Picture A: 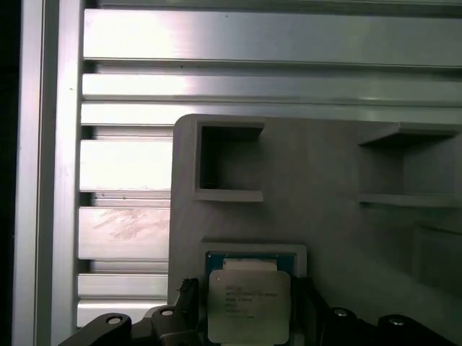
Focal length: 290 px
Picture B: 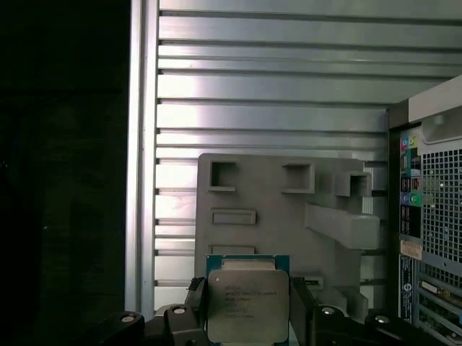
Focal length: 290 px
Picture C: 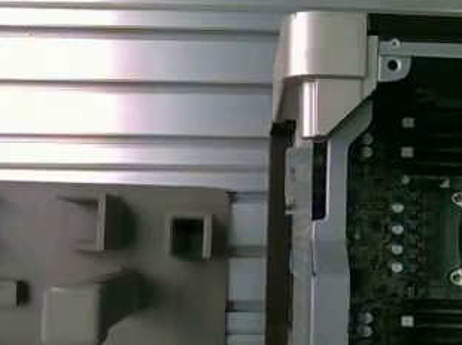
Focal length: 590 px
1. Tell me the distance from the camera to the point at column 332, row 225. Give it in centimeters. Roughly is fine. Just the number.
27
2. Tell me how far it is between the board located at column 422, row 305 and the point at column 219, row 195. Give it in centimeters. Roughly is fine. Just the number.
16
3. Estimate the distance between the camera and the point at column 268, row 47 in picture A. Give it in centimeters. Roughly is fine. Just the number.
17
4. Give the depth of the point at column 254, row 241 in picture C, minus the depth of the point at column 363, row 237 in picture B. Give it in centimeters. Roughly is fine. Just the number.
19
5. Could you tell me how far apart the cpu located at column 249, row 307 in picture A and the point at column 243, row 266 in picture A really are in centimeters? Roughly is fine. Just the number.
2
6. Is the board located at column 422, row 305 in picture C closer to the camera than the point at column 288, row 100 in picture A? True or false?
False.
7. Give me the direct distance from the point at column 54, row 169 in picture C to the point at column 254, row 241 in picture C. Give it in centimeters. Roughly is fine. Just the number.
15
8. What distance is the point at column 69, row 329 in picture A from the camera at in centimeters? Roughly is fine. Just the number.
17
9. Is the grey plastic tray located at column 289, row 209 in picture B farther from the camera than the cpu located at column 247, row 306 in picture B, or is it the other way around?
grey plastic tray
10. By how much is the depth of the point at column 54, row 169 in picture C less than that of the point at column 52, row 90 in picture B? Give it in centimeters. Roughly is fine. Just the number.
72
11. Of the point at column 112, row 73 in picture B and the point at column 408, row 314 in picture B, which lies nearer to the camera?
point at column 408, row 314 in picture B
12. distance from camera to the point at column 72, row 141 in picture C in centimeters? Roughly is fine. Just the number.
44
